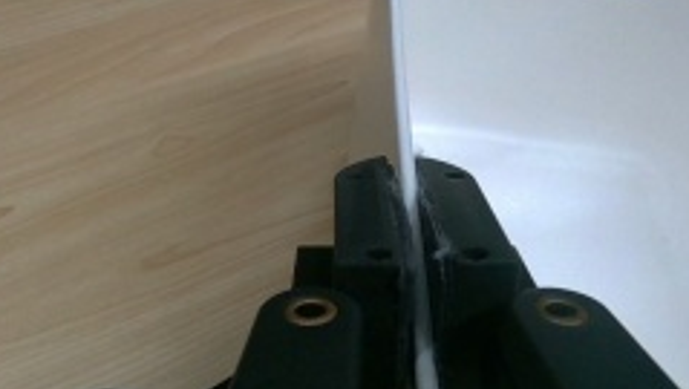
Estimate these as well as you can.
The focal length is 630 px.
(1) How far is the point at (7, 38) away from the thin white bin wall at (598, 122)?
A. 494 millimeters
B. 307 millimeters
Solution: B.
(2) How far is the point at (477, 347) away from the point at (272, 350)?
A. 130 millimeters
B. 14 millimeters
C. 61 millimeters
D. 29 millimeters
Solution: D.
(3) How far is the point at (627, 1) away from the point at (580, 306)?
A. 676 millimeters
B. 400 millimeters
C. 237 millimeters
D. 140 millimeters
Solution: C.
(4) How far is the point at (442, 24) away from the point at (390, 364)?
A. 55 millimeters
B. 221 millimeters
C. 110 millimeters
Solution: B.
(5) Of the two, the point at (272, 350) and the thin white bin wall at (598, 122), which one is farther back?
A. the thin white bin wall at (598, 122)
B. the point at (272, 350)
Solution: A.
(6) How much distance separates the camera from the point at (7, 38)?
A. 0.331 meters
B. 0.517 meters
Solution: A.
